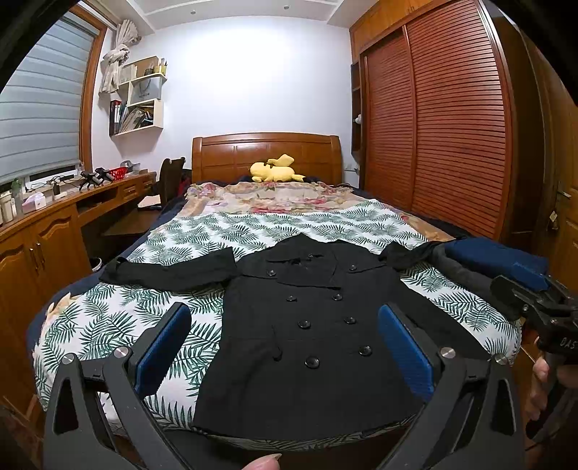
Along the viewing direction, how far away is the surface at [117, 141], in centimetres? 149.6 centimetres.
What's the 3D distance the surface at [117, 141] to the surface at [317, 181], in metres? 1.911 metres.
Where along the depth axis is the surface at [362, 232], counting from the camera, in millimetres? 840 millimetres.
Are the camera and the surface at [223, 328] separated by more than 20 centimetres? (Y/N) Y.
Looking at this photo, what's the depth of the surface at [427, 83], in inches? 29.9 inches.
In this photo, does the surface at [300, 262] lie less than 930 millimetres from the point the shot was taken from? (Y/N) Y.
